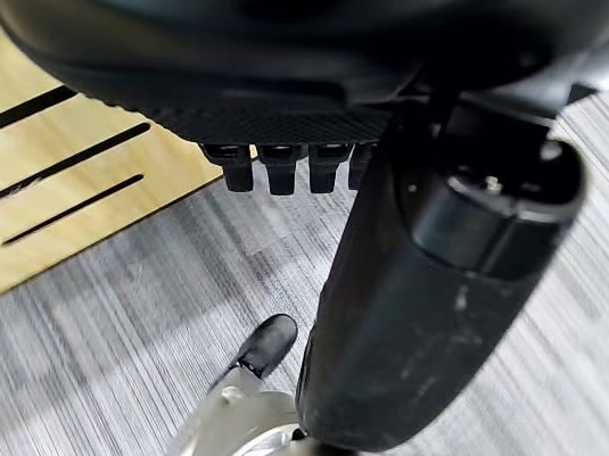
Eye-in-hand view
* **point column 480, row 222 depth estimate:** 0.044 metres
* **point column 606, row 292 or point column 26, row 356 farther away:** point column 606, row 292
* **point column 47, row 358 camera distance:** 0.591 metres
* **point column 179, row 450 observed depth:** 0.183 metres
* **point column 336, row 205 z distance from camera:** 0.709 metres
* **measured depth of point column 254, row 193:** 0.702 metres
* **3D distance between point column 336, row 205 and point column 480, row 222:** 0.668 metres
